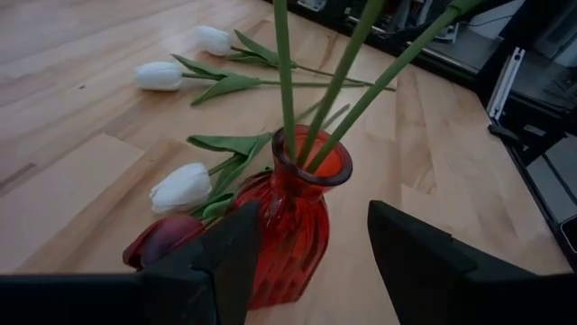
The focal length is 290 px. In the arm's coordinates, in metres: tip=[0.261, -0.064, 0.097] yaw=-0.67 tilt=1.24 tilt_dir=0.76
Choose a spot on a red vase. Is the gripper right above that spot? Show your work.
Red vase: at (289, 190)
Spot straight below the gripper: (244, 323)
Error right in the picture ≈ -0.008 m (measured in the arm's xy plane; from this camera angle, the point appears right of the landing spot)
Error up in the picture ≈ 0.020 m
Picture right, in the arm's axes = (cos(yaw), sin(yaw)) = (cos(-0.67), sin(-0.67)) = (0.784, -0.621)
Picture up, in the arm's axes = (-sin(yaw), cos(yaw)) = (0.621, 0.784)
Move = error right × picture right + error up × picture up = -0.008 × (0.784, -0.621) + 0.020 × (0.621, 0.784) = (0.006, 0.021) m
New position = tip + move = (0.261, -0.064) + (0.006, 0.021) = (0.267, -0.043) m
Length of the move = √(0.006² + 0.021²) = 0.022 m
Lined up (within 0.02 m)? 0.022 ≥ 0.02, so no
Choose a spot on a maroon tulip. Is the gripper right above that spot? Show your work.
Maroon tulip: at (175, 229)
Spot straight below the gripper: (244, 323)
Error right in the picture ≈ -0.054 m
Error up in the picture ≈ 0.033 m
Picture right, in the arm's axes = (cos(yaw), sin(yaw)) = (cos(-0.67), sin(-0.67)) = (0.784, -0.621)
Picture up, in the arm's axes = (-sin(yaw), cos(yaw)) = (0.621, 0.784)
Move = error right × picture right + error up × picture up = -0.054 × (0.784, -0.621) + 0.033 × (0.621, 0.784) = (-0.022, 0.059) m
New position = tip + move = (0.261, -0.064) + (-0.022, 0.059) = (0.239, -0.005) m
Length of the move = √((-0.022)² + 0.059²) = 0.063 m
Lined up (within 0.02 m)? 0.063 ≥ 0.02, so no
